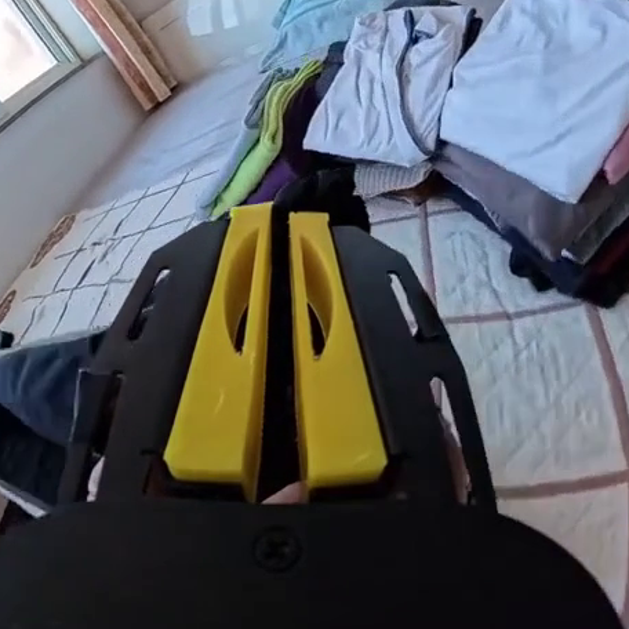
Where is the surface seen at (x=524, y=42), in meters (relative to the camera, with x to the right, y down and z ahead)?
(0.260, -0.310, 0.346)

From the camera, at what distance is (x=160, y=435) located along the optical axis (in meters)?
0.07

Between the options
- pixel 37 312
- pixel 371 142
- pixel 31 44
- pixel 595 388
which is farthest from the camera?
pixel 31 44

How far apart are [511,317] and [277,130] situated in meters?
0.47

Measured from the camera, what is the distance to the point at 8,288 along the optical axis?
1275 millimetres

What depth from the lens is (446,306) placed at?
1.530ft

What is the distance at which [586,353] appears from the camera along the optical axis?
1.147ft

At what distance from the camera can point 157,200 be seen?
3.522 feet

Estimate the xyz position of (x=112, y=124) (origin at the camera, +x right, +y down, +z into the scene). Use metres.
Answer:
(-1.098, -1.007, 1.740)

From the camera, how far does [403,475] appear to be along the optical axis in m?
0.07

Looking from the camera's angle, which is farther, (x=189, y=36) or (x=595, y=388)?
(x=189, y=36)

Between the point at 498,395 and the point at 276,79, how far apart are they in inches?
28.39

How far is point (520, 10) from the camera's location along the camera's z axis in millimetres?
361

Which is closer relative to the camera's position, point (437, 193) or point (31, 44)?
point (437, 193)

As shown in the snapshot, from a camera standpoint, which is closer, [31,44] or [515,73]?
[515,73]

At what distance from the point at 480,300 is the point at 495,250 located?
82mm

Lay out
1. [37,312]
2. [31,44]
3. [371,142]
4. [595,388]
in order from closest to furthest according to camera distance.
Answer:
[595,388] < [371,142] < [37,312] < [31,44]

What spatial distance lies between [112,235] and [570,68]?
1.19 m

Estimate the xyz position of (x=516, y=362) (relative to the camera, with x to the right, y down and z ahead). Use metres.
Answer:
(0.217, 0.055, 0.387)

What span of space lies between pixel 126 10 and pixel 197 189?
169.4 cm

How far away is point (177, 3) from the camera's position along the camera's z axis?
1652mm

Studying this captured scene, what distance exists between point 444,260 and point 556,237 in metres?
0.20

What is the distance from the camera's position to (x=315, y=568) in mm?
48
